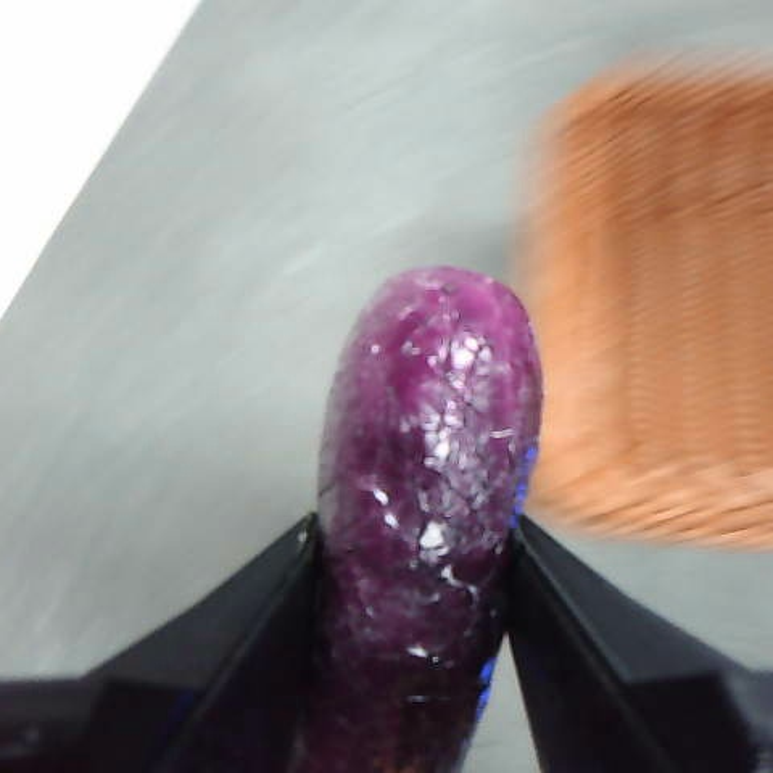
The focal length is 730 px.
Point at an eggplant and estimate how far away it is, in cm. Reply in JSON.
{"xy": [430, 467], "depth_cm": 10.1}
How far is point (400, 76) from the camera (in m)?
0.64
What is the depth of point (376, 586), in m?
0.10
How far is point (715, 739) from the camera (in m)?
0.06
